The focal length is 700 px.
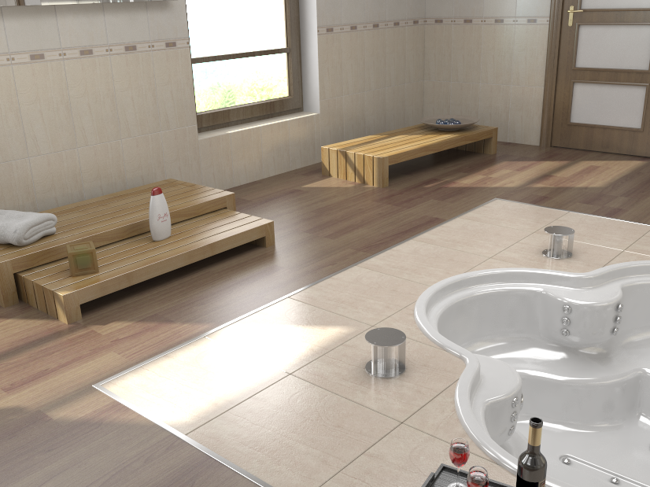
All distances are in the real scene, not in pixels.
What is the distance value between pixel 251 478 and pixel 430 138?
12.9 feet

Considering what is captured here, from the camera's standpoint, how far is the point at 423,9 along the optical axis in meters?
6.50

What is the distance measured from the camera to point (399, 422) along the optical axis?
7.39 ft

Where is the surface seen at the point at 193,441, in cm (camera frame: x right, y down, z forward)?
(-41, 62, 218)

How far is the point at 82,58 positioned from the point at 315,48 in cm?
206

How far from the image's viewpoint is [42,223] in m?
3.41

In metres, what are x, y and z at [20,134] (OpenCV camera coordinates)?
(-1.68, -0.60, 3.86)

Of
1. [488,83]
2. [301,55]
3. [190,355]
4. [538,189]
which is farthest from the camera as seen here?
[488,83]

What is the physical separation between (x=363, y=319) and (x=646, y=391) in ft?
4.70

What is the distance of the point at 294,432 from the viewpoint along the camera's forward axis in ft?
7.26

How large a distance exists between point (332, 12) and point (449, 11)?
53.2 inches

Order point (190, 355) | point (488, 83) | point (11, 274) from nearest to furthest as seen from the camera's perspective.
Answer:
point (190, 355) → point (11, 274) → point (488, 83)

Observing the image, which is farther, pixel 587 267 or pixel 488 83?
pixel 488 83

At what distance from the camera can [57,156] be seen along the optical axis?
13.3 ft

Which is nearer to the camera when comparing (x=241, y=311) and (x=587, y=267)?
(x=241, y=311)

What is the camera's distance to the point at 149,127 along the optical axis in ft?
14.7

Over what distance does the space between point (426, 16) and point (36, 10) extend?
380 cm

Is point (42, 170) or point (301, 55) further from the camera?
point (301, 55)

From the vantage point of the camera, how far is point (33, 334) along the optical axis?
9.62 feet

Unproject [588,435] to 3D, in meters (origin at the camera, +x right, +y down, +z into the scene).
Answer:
(1.21, 0.89, 3.21)

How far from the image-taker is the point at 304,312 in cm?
306

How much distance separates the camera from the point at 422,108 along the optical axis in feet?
22.4

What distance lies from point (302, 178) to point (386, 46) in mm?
1684
